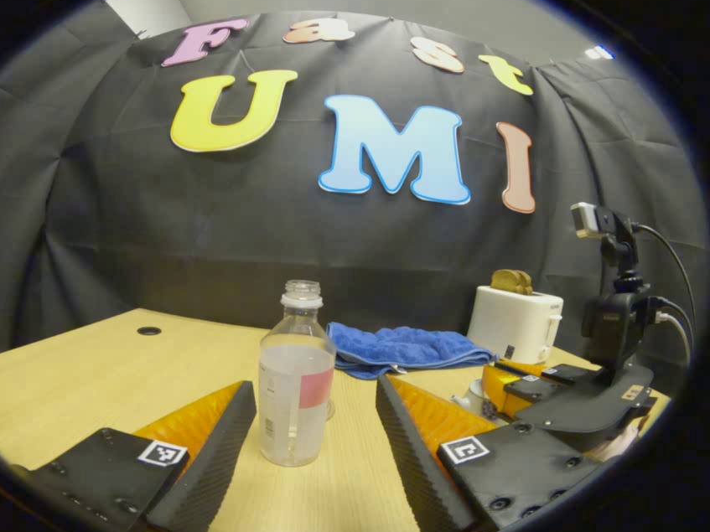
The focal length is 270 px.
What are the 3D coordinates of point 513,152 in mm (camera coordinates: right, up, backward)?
(480, 362, -617)

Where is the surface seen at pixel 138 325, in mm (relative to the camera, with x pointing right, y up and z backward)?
(-501, -165, -465)

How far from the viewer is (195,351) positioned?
0.413m

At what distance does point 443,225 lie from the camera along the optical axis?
61.3cm

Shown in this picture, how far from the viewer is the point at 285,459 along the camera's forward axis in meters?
0.182

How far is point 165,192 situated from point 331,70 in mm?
587

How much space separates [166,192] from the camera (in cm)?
53.2

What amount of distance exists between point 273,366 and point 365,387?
0.245m

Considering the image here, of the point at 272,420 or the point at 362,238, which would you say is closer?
the point at 272,420

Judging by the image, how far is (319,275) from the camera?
590mm

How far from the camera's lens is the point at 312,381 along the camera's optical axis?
7.03 inches

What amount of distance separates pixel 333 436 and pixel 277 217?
49.5 cm

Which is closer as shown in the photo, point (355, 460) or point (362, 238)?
point (355, 460)

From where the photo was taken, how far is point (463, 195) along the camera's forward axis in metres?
0.619

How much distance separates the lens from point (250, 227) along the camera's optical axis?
562mm

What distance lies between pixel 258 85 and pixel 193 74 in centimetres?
27.6

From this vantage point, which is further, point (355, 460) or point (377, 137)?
point (377, 137)

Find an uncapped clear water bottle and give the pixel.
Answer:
(296,379)
